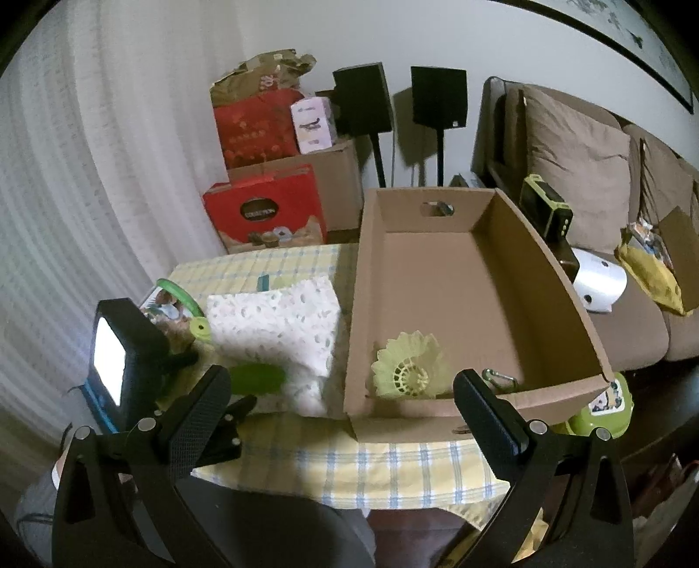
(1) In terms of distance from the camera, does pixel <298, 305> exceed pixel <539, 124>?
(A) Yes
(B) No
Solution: (B)
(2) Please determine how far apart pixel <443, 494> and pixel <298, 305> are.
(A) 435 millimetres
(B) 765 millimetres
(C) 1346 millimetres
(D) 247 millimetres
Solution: (D)
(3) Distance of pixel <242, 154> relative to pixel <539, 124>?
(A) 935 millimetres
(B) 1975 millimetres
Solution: (A)
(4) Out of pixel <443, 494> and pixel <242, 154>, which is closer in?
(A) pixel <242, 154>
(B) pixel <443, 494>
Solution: (B)
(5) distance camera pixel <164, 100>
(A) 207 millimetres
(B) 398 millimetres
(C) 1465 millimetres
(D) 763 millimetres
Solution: (B)
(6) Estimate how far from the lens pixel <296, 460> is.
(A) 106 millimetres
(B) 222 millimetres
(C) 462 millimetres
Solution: (B)
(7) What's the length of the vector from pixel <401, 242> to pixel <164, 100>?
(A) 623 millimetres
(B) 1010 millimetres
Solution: (A)
